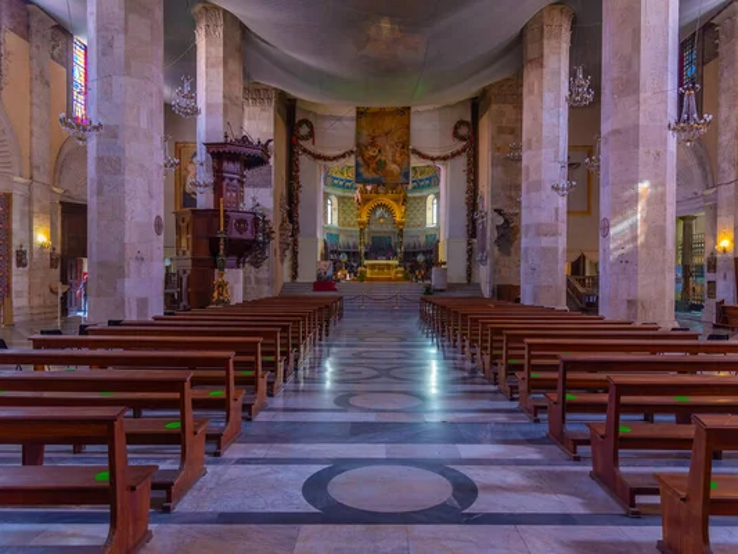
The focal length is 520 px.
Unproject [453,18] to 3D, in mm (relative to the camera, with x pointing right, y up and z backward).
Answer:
(2263, 6906, -13941)

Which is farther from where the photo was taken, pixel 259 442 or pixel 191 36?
pixel 191 36

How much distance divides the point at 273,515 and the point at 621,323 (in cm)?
544

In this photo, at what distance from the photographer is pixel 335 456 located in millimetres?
3869

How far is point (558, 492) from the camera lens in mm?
3206

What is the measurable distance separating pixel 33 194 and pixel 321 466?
15.8 m

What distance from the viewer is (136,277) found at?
9.22 metres

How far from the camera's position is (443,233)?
2701cm

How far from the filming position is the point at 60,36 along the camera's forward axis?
55.2ft

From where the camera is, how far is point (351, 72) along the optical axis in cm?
1797

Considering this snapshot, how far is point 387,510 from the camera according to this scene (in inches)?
116

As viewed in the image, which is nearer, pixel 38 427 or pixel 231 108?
pixel 38 427

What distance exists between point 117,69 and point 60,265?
9.99 meters

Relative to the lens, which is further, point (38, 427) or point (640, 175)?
point (640, 175)

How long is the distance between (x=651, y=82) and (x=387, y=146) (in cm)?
1556

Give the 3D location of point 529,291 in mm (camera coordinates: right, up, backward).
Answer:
(4506, -407, -14568)

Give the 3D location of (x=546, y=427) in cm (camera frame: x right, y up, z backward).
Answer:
(158, -134, -463)

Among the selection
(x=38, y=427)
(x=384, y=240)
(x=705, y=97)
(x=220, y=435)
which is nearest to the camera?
(x=38, y=427)

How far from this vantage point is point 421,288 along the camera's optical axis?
2330cm

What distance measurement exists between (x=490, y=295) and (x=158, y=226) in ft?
47.4

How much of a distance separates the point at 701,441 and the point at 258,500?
2338 mm

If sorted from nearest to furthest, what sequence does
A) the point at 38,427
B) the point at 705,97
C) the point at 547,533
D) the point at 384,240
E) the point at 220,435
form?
the point at 38,427 < the point at 547,533 < the point at 220,435 < the point at 705,97 < the point at 384,240

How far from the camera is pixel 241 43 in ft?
51.8
